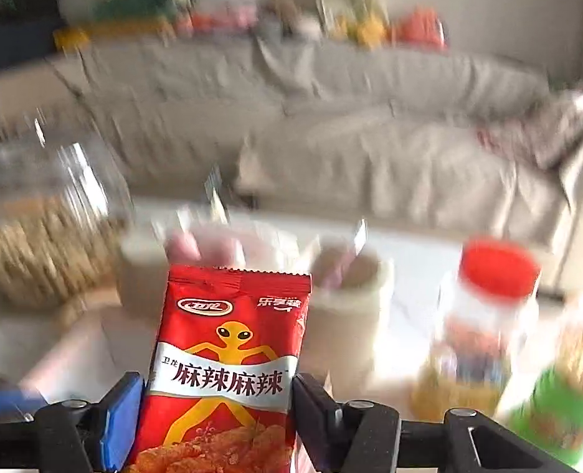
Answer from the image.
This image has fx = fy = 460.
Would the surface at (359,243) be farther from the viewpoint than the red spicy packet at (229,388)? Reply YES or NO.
YES
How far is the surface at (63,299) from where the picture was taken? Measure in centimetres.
Estimated at 62.1 centimetres.
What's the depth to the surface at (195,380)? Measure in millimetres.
132 millimetres or so.
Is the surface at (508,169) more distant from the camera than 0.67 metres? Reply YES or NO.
YES
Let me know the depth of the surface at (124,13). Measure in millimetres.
Looks like 1954 millimetres.
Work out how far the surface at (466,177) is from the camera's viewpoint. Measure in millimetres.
The camera is 1355 millimetres from the surface at (466,177).
